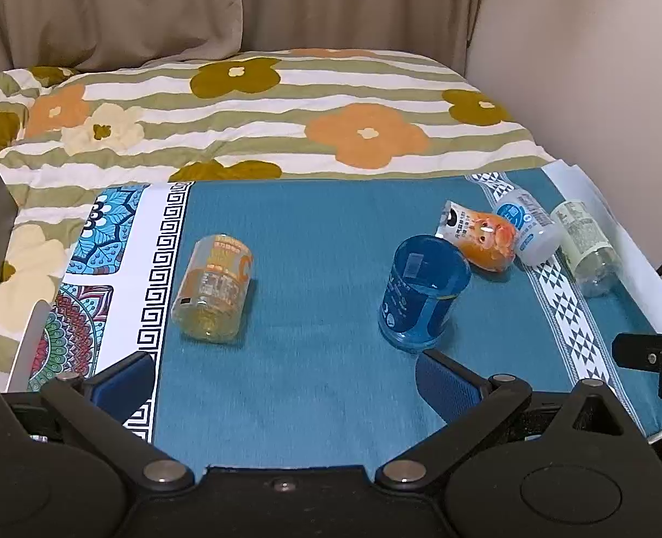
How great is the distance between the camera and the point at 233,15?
3.654ft

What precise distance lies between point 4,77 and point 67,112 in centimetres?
44.1

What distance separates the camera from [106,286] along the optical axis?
15.00 inches

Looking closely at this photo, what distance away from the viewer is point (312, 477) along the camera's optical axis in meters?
0.06

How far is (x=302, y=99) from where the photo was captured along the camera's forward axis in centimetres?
102.1

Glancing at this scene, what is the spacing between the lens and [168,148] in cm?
88.3

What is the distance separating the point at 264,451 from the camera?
29.4cm

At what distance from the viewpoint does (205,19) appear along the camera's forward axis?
1.16 metres

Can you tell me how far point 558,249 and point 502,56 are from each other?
3.565ft

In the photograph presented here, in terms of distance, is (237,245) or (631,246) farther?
(631,246)

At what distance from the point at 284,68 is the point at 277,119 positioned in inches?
10.89

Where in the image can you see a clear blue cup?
(424, 294)

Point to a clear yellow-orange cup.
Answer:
[214,287]

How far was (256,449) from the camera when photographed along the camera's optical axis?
0.29m

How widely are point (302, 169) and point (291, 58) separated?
57.1cm

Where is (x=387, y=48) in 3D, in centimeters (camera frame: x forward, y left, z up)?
(145.6, -24.7, 88.4)

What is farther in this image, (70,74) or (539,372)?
(70,74)

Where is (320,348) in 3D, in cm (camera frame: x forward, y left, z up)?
(36.1, 0.9, -7.1)

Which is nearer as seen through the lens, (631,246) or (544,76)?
(631,246)
